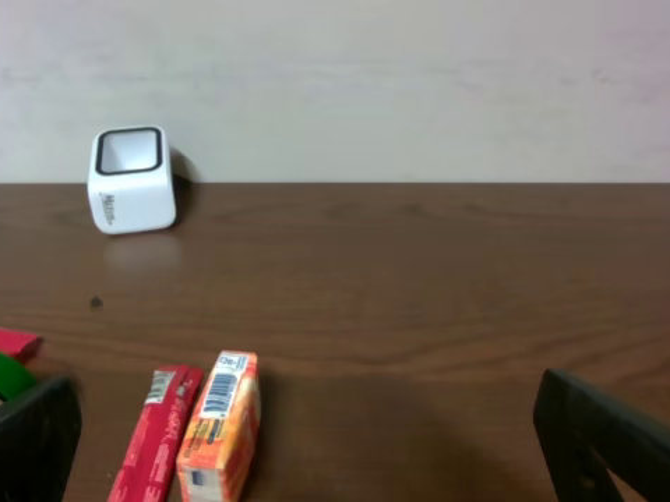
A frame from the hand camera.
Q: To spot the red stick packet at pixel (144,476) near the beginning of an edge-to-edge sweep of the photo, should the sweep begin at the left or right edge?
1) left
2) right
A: 1
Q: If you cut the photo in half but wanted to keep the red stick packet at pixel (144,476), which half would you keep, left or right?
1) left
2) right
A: 1
